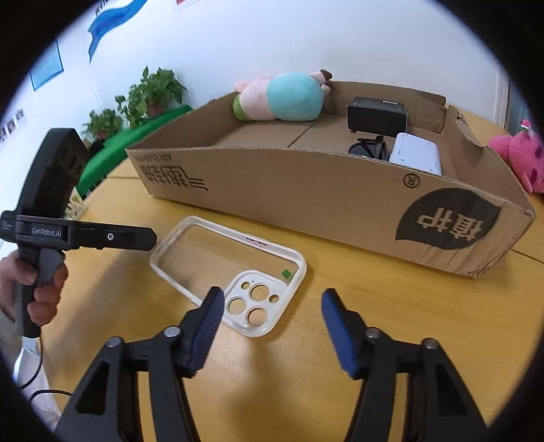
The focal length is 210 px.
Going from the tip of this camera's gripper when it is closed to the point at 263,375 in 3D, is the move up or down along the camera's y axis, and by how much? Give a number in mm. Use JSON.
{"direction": "down", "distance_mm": 51}

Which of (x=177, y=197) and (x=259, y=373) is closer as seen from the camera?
(x=259, y=373)

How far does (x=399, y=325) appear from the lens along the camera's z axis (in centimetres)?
10.5

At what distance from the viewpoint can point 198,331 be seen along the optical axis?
7.5 centimetres

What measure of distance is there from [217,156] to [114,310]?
18.1cm

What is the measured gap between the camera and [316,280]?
0.144 meters

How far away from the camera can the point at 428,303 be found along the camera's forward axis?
0.108 m

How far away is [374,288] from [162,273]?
18.1cm

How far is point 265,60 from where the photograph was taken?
2.334 feet

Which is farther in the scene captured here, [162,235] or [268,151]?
[162,235]

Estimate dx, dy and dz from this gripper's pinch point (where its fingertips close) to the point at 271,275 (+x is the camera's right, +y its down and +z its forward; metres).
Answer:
(-0.002, -0.003, 0.026)

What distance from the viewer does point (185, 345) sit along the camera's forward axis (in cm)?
6.8

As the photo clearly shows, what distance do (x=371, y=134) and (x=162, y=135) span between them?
1.092ft

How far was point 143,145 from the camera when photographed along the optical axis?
24.2 centimetres

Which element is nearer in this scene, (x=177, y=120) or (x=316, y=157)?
(x=316, y=157)

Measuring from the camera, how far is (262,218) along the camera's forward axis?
18.4 centimetres

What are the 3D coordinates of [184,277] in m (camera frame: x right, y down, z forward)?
(-0.077, 0.041, 0.169)

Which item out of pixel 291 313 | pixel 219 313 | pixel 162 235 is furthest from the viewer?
pixel 162 235

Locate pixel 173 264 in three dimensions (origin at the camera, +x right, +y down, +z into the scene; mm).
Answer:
(-94, 32, 182)

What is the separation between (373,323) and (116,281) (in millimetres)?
248

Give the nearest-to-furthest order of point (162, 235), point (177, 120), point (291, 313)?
1. point (291, 313)
2. point (162, 235)
3. point (177, 120)

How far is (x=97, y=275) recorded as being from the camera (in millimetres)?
193

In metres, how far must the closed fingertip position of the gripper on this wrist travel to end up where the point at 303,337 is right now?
0.037

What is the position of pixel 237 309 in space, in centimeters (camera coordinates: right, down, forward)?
(-2.5, 5.6, 14.0)

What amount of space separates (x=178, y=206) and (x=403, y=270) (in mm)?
252

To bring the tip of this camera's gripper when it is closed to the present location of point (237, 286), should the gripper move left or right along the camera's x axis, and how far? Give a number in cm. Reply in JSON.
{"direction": "left", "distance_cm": 2.8}

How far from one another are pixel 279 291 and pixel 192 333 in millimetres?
80
